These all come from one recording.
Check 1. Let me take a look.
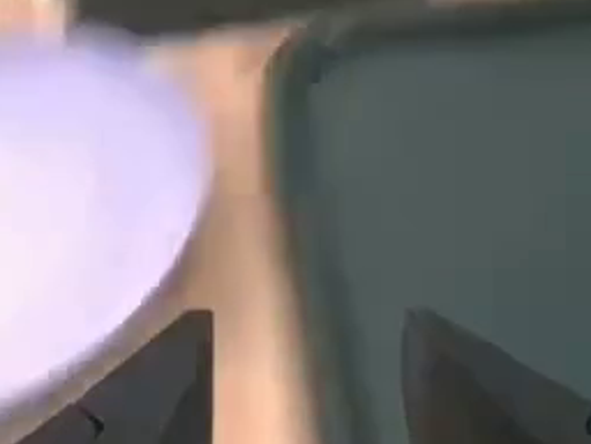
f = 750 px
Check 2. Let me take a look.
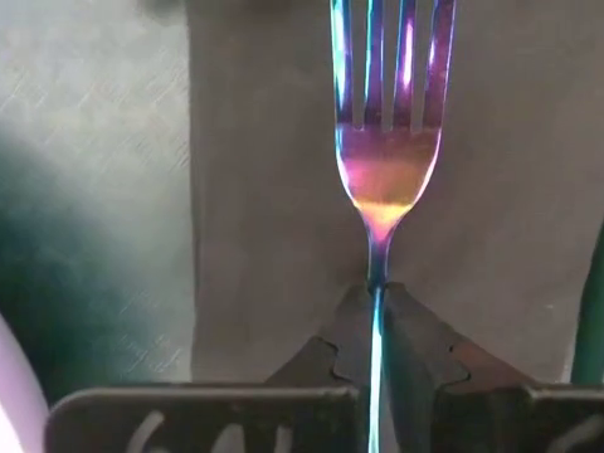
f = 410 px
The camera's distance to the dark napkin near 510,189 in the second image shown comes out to 119 millimetres.
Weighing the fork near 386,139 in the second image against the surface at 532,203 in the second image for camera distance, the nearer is the fork near 386,139 in the second image.
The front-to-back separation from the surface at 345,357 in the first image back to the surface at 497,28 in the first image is 140 millimetres.
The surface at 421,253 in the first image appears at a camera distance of 334 millimetres.
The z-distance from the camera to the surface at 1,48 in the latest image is 125 millimetres.
